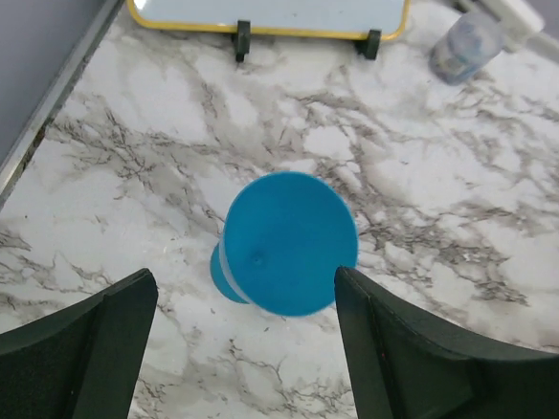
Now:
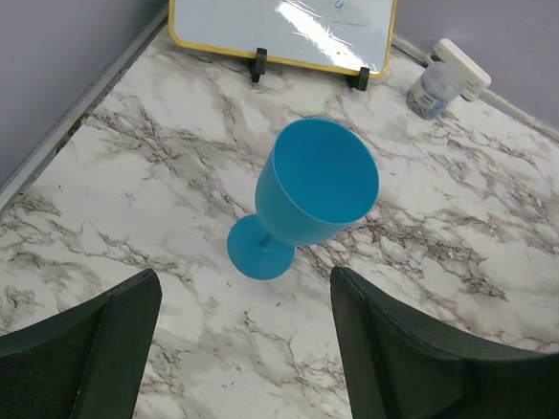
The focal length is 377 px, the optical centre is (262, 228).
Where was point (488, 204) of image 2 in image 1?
[519, 189]
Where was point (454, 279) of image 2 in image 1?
[467, 286]
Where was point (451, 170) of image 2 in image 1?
[477, 151]
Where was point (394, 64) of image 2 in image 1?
[418, 11]
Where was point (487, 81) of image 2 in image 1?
[538, 26]
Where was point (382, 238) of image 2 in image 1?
[386, 244]
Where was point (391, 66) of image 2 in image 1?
[414, 14]
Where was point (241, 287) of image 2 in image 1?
[226, 313]
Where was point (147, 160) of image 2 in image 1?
[118, 175]
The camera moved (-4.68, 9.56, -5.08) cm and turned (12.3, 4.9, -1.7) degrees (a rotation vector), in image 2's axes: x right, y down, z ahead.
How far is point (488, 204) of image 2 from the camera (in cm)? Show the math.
Match in image 1: (519, 189)
Lens distortion: small
Without the rotation = (519, 189) rotated by (-12.3, -4.9, 1.7) degrees = (475, 277)
Parallax in y = 277 - 204 = 73 px
Pixels from centre = 277 - 228 = 49 px
Depth = (focal length × move down - pixels from centre × move ahead) / parallax = (377 × 9.56 - 49 × (-5.08)) / 73 = (3604.12 - (-248.92)) / 73 = 3853.04 / 73 = 52.8 cm
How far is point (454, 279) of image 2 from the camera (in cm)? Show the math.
Match in image 1: (467, 286)
Lens distortion: small
Without the rotation = (467, 286) rotated by (-12.3, -4.9, 1.7) degrees = (434, 374)
Parallax in y = 374 - 279 = 95 px
Pixels from centre = 374 - 228 = 146 px
Depth = (focal length × move down - pixels from centre × move ahead) / parallax = (377 × 9.56 - 146 × (-5.08)) / 95 = (3604.12 - (-741.68)) / 95 = 4345.8 / 95 = 45.7 cm
